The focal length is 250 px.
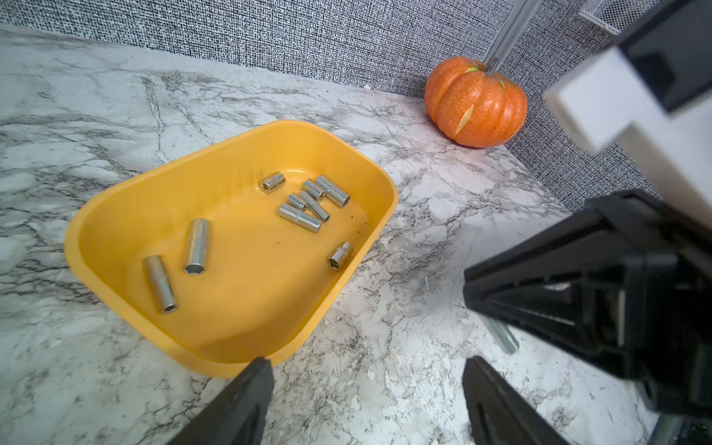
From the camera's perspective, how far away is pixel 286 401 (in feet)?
0.587

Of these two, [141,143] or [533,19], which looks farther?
[533,19]

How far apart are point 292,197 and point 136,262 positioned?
5.56 inches

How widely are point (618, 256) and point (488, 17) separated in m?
0.743

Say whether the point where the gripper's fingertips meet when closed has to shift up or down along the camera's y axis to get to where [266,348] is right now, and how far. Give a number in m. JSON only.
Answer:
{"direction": "down", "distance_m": 0.038}

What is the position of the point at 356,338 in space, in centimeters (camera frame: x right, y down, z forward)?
(-0.7, 9.4, 22.2)

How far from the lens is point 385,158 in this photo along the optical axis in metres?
0.412

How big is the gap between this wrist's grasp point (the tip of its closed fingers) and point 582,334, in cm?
10.9

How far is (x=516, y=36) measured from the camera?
0.636 metres

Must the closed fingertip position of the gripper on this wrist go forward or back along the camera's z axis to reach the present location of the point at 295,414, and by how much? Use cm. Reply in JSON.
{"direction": "forward", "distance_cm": 8.1}

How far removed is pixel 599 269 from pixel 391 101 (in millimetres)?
533

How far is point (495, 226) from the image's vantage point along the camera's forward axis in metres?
0.408

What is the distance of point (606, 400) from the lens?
27.8 centimetres

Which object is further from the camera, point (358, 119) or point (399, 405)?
point (358, 119)

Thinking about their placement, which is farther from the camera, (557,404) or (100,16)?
(100,16)

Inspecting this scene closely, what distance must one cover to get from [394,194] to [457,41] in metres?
0.572

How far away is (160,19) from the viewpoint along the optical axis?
369 millimetres

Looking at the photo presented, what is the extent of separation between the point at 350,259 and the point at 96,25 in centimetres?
46.7

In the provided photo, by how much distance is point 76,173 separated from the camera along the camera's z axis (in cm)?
22.3

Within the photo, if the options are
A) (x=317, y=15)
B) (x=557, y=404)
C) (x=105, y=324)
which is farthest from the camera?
(x=317, y=15)

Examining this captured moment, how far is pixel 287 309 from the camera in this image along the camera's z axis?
0.214 m

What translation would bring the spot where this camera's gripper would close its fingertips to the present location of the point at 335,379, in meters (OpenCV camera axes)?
(-0.023, 0.064, 0.102)

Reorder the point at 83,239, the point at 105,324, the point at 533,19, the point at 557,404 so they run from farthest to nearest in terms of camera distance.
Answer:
the point at 533,19, the point at 557,404, the point at 105,324, the point at 83,239

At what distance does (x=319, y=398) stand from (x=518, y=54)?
32.89 inches

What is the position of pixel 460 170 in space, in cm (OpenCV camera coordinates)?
(18.5, -9.9, 47.8)

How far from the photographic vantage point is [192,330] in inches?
7.15

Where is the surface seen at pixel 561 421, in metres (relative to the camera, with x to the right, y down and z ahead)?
(0.195, 0.180, 0.245)
